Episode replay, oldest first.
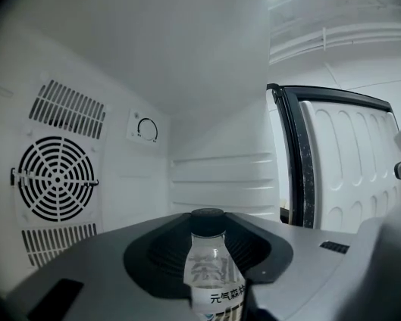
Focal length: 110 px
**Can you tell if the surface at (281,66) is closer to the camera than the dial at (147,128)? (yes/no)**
No.

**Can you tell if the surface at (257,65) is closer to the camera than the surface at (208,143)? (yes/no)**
Yes.

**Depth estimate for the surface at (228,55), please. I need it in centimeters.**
Approx. 10.1 centimeters.

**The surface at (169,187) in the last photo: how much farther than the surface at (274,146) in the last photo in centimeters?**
Approx. 6.6 centimeters.

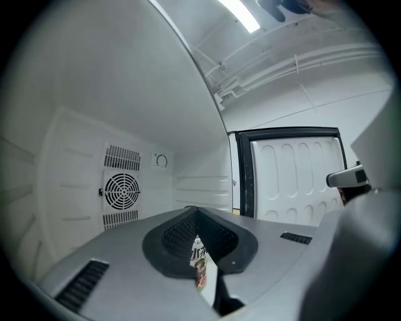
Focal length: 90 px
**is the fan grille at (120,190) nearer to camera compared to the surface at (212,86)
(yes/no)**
Yes.

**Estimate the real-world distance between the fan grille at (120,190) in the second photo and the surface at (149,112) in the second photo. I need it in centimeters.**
Approx. 17.6 centimeters.

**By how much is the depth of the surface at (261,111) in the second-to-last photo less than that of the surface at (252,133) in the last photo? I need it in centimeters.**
8.0 centimeters.

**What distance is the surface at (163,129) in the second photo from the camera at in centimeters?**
Approx. 19.7 centimeters.

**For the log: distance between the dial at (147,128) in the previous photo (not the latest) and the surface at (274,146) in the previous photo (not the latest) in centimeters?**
Approx. 21.9 centimeters.

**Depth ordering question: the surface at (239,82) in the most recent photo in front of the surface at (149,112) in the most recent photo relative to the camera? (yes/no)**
No.

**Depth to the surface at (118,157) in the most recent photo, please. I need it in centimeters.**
Approx. 17.7 centimeters.

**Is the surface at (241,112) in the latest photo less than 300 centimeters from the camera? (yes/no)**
Yes.

